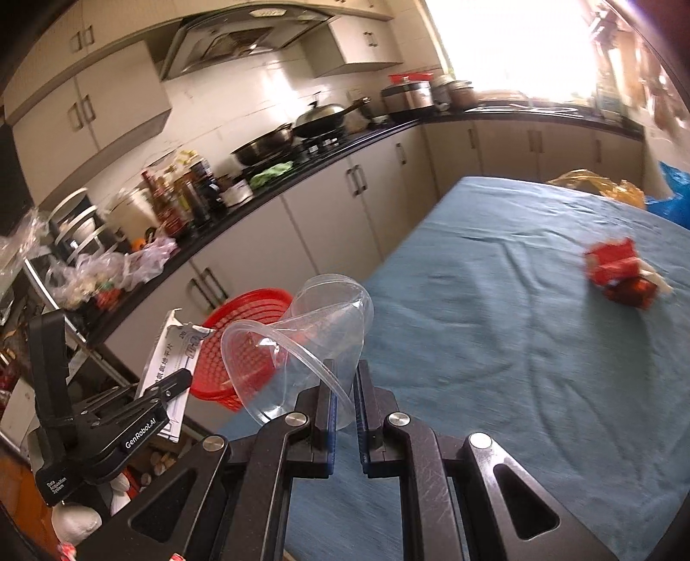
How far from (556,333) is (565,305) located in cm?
4.5

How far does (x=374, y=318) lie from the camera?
0.973ft

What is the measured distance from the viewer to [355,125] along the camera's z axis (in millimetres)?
1456

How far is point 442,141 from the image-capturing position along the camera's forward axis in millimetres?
1365

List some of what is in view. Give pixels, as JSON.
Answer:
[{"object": "crumpled red wrapper", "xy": [618, 274]}, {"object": "clear plastic cup", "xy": [311, 341]}]

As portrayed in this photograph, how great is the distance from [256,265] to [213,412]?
59.6cm

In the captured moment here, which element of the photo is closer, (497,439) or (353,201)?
(497,439)

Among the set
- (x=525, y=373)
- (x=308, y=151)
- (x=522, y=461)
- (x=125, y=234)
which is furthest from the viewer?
(x=308, y=151)

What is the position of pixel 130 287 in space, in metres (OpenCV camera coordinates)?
(-0.625, -0.030, 0.605)

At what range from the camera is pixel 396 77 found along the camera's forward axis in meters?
1.370

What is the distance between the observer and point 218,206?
0.878 metres

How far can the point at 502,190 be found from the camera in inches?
17.15

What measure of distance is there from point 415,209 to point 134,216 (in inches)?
57.92

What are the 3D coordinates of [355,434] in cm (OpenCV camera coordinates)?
(1.3, 11.5, 20.2)

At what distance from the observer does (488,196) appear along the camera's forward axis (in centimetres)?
42.7

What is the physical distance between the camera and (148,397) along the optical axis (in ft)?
0.470

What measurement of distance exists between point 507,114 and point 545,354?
4.915 feet

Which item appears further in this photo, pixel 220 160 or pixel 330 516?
pixel 220 160
